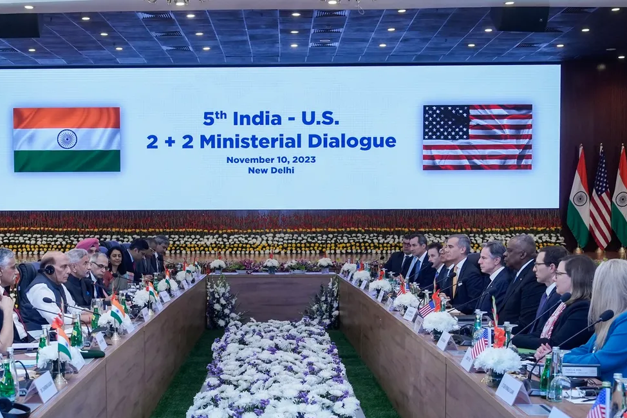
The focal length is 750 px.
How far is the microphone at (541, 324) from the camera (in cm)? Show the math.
Edges: (512, 343), (570, 293)
Real size across the line of sight ~ 37.5 cm
Size in the image = sqrt((570 - 512)**2 + (343 - 293)**2) = 77 px
Distance = focal length * real size / size in the image = 750 * 37.5 / 77 = 365.3 cm
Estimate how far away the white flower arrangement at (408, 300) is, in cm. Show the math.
Edges: (393, 301), (419, 302)
Real size across the line of sight ~ 17.8 cm
Size in the image = sqrt((419 - 393)**2 + (302 - 301)**2) = 26 px
Distance = focal length * real size / size in the image = 750 * 17.8 / 26 = 513.5 cm
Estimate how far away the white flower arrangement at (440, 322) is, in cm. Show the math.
Edges: (422, 322), (457, 322)
Real size across the line of sight ~ 18.6 cm
Size in the image = 457 - 422 = 35 px
Distance = focal length * real size / size in the image = 750 * 18.6 / 35 = 398.6 cm
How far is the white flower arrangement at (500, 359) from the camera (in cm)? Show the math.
Edges: (474, 359), (521, 367)
Real size across the line of sight ~ 18.0 cm
Size in the image = sqrt((521 - 474)**2 + (367 - 359)**2) = 48 px
Distance = focal length * real size / size in the image = 750 * 18.0 / 48 = 281.2 cm
